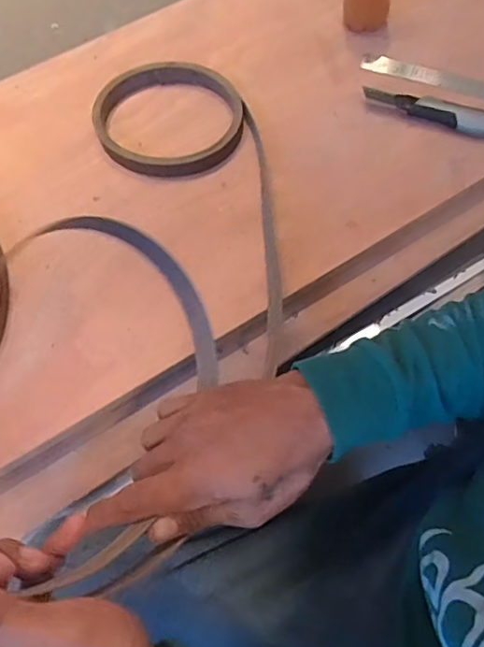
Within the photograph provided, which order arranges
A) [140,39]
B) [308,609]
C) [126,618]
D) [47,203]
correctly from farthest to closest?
[140,39] → [47,203] → [308,609] → [126,618]

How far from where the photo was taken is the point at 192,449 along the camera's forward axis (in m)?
0.34

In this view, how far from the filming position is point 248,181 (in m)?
0.62

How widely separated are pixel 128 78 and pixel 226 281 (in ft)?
1.03

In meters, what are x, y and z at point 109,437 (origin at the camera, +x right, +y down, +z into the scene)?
(-0.131, 0.113, 0.539)

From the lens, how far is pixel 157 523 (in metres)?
0.34

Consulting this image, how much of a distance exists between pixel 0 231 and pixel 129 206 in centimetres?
14.6

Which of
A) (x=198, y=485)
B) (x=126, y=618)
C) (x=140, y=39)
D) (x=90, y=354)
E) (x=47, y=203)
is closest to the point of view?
(x=126, y=618)

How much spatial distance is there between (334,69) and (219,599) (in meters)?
0.60

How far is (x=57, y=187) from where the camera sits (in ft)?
2.09

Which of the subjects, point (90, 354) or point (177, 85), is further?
point (177, 85)

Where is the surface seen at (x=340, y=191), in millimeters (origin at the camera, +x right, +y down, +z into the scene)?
(111, -149, 601)

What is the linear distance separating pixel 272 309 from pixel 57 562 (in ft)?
1.03

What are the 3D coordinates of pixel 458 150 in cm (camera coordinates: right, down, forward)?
(24.4, -19.5, 59.8)

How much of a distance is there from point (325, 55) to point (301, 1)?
3.70 inches

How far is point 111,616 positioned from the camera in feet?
0.87

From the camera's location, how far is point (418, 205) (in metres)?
0.58

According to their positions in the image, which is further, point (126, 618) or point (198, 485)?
point (198, 485)

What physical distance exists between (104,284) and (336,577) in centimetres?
35.7

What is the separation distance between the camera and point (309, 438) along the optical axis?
33.6 centimetres

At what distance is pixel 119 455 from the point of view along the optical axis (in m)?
0.54

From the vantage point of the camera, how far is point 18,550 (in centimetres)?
29.8
